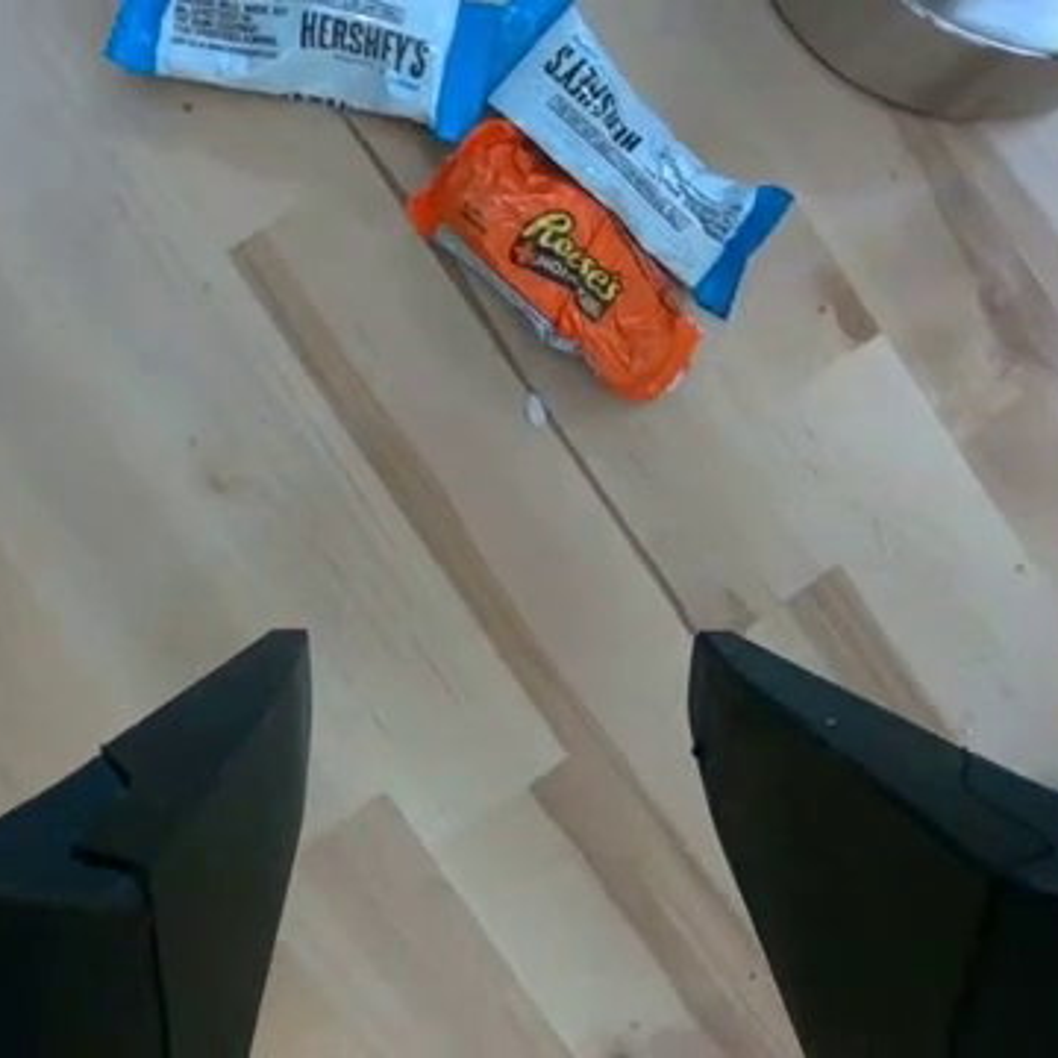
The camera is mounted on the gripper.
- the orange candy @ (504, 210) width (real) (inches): 1.2
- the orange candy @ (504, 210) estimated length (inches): 3.0
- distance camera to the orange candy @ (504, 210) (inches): 8.9
